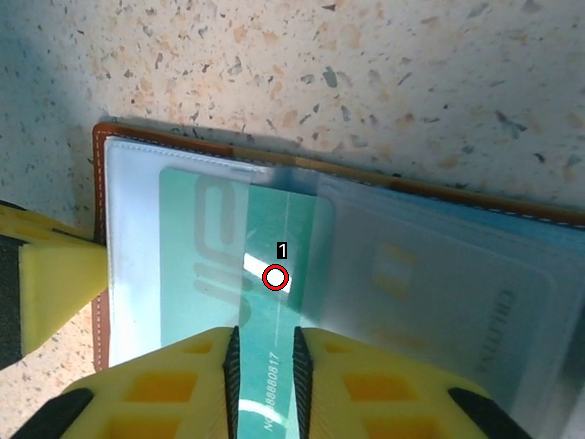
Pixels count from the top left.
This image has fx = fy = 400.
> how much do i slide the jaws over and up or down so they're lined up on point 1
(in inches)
right 0.1 in, up 0.2 in
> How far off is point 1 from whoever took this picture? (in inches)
4.3 in
